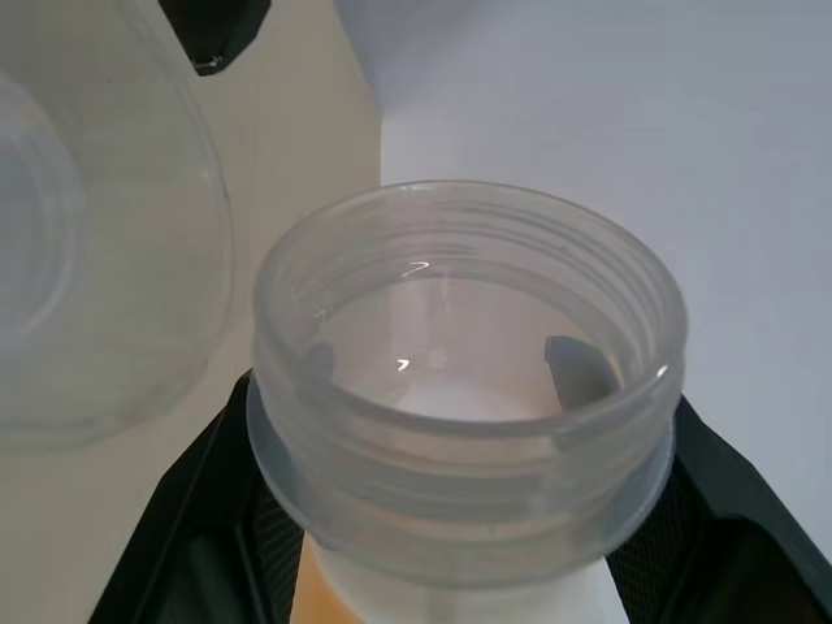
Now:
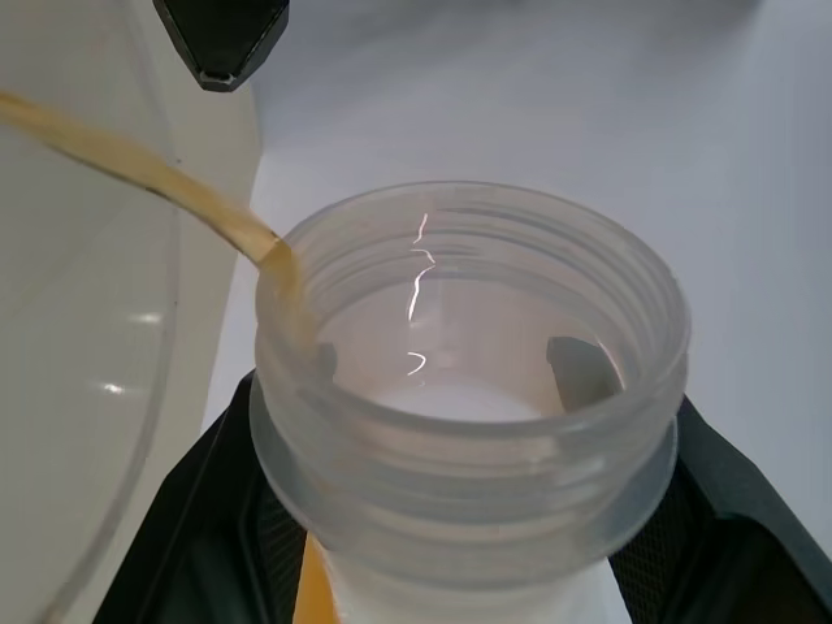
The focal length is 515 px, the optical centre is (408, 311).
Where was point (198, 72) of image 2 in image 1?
moved
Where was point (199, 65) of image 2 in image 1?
moved
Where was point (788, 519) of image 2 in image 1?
on the gripper
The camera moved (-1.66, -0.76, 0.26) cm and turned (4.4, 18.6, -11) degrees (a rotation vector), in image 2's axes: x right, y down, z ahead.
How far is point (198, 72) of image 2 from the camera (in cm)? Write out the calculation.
In image 1: it moved, so can't triangulate
Depth ~ 9.7 cm
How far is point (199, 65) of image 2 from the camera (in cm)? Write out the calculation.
In image 1: it moved, so can't triangulate
Depth ~ 9.7 cm
